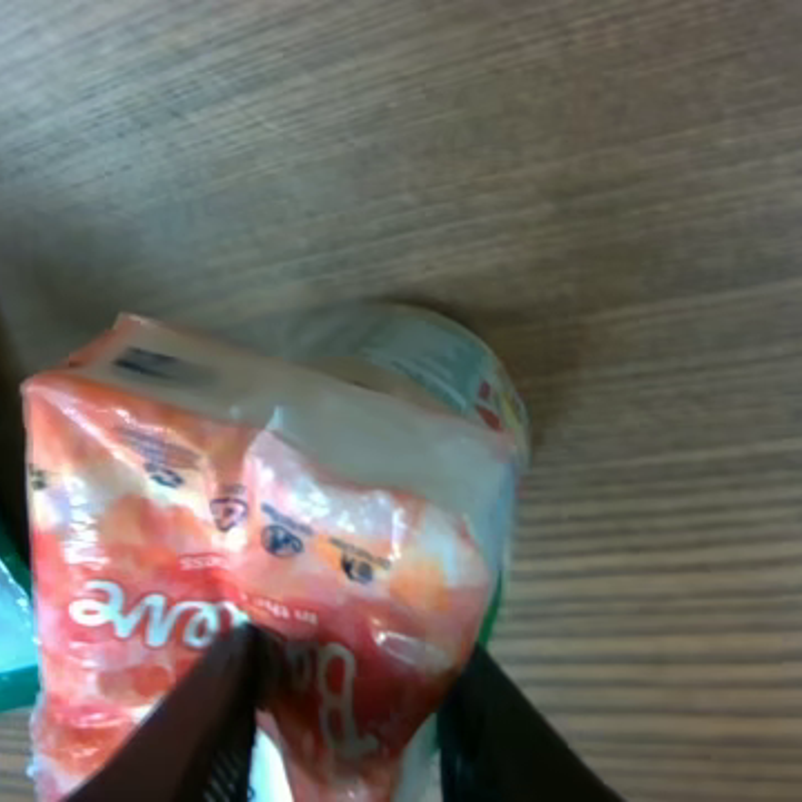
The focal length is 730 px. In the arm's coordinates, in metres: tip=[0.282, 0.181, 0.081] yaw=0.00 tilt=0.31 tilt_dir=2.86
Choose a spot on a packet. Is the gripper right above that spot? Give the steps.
Packet: pixel (257, 493)
Where the gripper would land: (345, 664)
Gap right in the image ≈ -0.008 m
Gap up in the image ≈ 0.027 m
Image right, in the arm's axes = (cos(yaw), sin(yaw)) = (cos(0.00), sin(0.00)) = (1.000, 0.000)
Image up, in the arm's axes = (-sin(yaw), cos(yaw)) = (0.000, 1.000)
Move = gap right · image right + gap up · image up = -0.008 · (1.000, 0.000) + 0.027 · (0.000, 1.000) = (-0.008, 0.027) m
Goal = tip + move = (0.282, 0.181) + (-0.008, 0.027) = (0.274, 0.208) m
Length of the move = √((-0.008)² + 0.027²) = 0.028 m
Lined up (within 0.02 m)? 0.028 ≥ 0.02, so no
